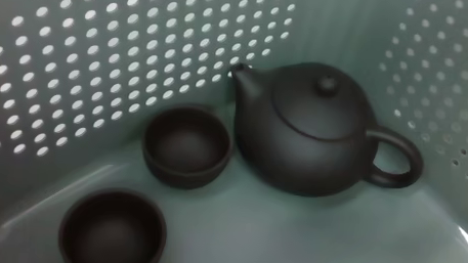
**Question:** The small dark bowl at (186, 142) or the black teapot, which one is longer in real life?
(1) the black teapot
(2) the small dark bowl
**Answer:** 1

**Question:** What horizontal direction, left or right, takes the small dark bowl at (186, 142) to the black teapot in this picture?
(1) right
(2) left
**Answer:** 1

